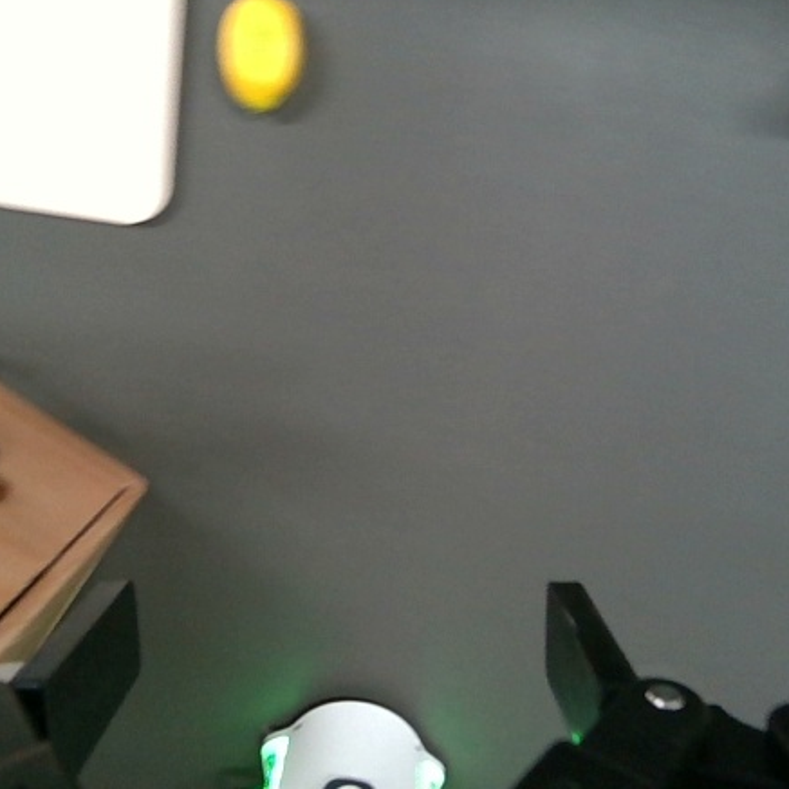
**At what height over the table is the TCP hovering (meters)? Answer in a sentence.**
I'd estimate 0.463 metres.

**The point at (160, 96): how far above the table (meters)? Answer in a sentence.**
It's 0.000 metres up.

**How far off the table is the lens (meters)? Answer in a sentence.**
The camera is at 0.598 metres.

